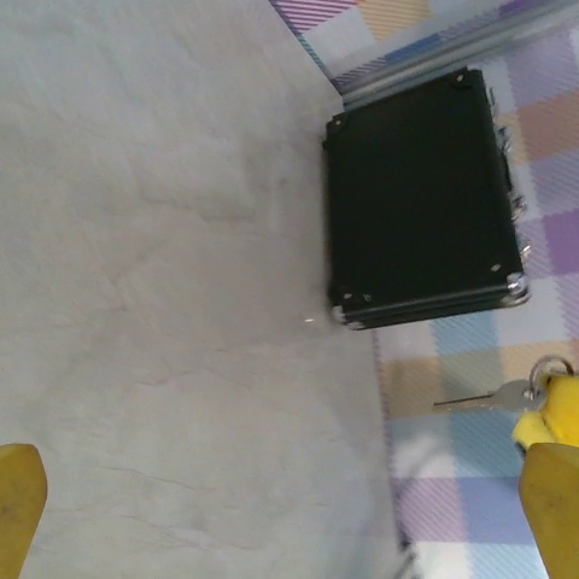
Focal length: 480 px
The black case near (422, 202): how wide? Reply in plain English.

Approximately 212 millimeters.

Which has more distance from the camera: the key or the black case near (422, 202)? Reply in plain English.

That's the black case.

